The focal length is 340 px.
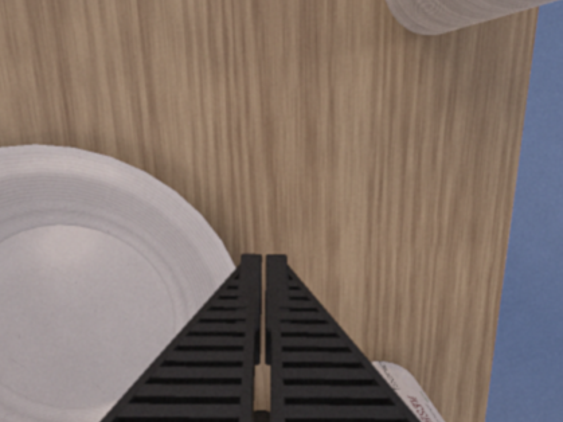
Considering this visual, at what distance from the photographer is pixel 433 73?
0.188 metres

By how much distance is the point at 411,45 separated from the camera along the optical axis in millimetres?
183

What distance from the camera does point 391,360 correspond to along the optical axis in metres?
0.229

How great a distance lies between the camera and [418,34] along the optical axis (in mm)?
182

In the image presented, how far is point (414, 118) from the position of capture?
0.192 metres

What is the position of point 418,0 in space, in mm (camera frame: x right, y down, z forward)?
(61, -94, 150)

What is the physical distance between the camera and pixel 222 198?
19.0cm

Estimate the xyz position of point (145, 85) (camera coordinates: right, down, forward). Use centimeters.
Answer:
(-7.1, -6.6, 17.1)

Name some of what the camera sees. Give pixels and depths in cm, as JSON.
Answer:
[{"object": "plate", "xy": [28, 294], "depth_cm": 18.6}]

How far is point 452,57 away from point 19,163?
23.2cm

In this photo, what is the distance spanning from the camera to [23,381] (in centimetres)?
19.7

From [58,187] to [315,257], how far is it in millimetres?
145

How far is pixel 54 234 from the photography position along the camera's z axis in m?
0.180
